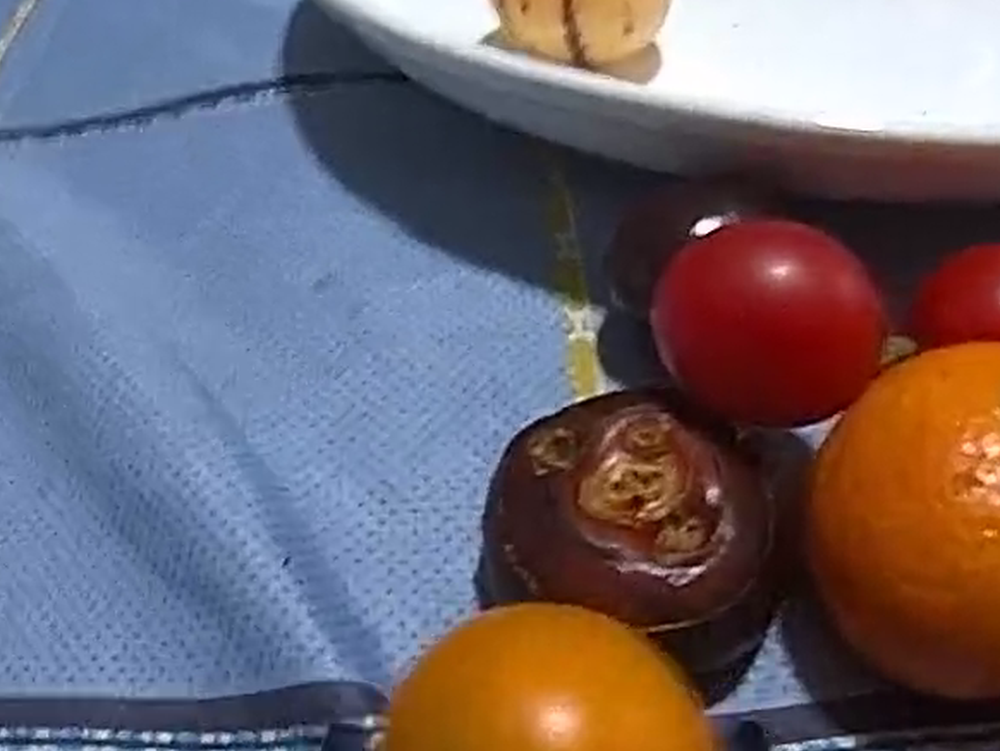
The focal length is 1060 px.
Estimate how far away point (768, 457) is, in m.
0.14
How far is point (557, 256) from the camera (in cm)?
19.3
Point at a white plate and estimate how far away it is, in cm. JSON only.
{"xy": [835, 48], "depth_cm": 22.4}
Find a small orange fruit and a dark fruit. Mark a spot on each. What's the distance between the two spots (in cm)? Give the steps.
Small orange fruit: at (980, 499), depth ≈ 11.4 cm
Dark fruit: at (626, 506), depth ≈ 13.4 cm
Difference in the image plane ≈ 4.0 cm
Depth difference = 13.4 - 11.4 = 2.0 cm
Straight-line distance = sqrt(difference in the image plane^2 + depth difference^2) = sqrt(4.0^2 + 2.0^2) = 4.5 cm
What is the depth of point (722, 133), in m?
0.16
